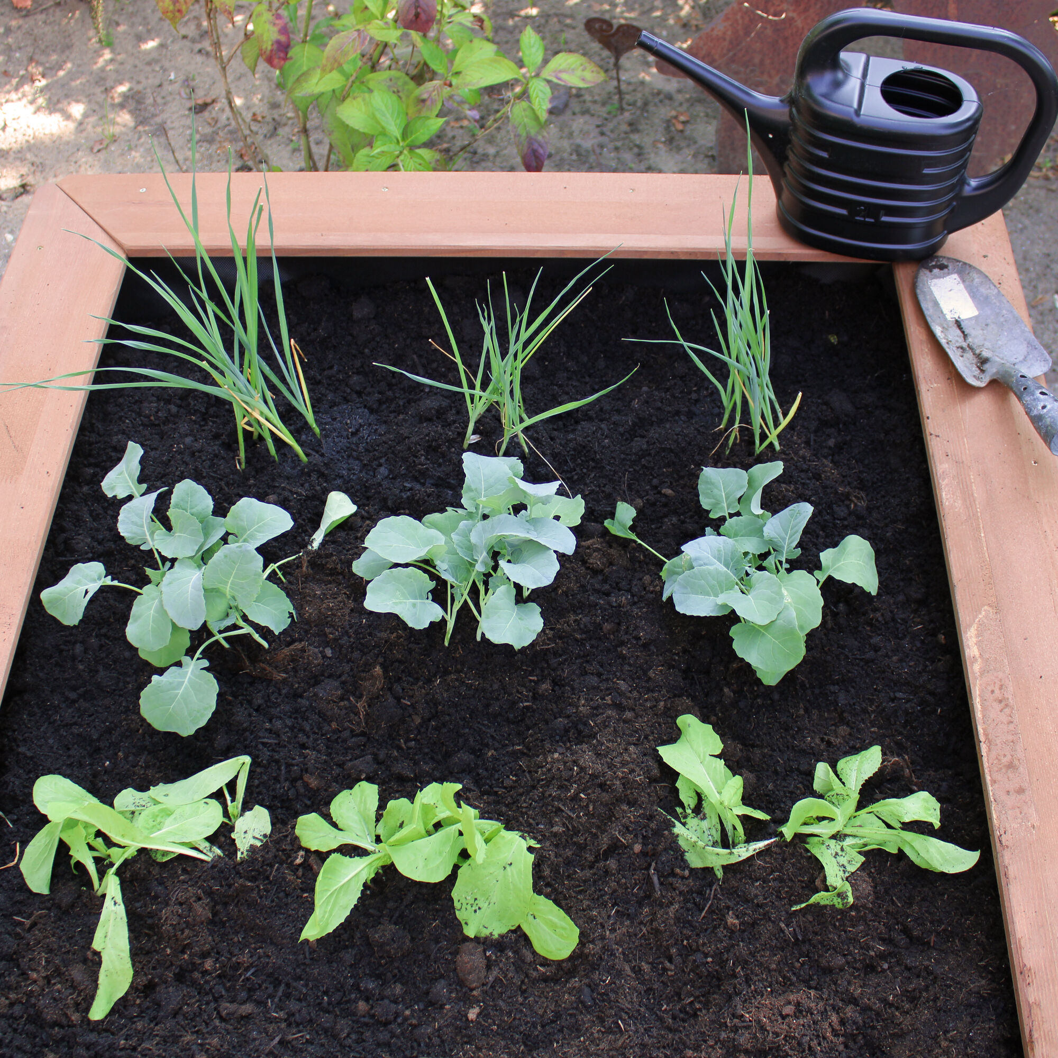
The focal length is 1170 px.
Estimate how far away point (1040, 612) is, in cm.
96.8
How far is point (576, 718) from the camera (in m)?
0.99
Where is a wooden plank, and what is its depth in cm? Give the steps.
Location: (445, 215)
Opposite edges: (64, 188), (842, 257)
Size in the image = √((842 − 64)² + (257 − 188)²) = 781 px
Actual size ≈ 75.9 cm
Distance = focal length × actual size ÷ size in the image = 1170 × 75.9 ÷ 781 = 113.7 cm
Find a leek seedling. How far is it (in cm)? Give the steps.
Location: (505, 363)
Opposite edges: (463, 445), (594, 261)
Size in the image = √((594 − 463)² + (445 − 261)²) = 226 px
Actual size ≈ 20.6 cm
Distance = focal length × actual size ÷ size in the image = 1170 × 20.6 ÷ 226 = 106.6 cm
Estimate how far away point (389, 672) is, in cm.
100.9
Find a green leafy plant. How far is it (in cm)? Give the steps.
Location: (740, 341)
Opposite edges: (747, 126), (753, 453)
Size in the image = √((753 − 747)² + (453 − 126)²) = 327 px
Actual size ≈ 29.6 cm
Distance = focal length × actual size ÷ size in the image = 1170 × 29.6 ÷ 327 = 105.9 cm
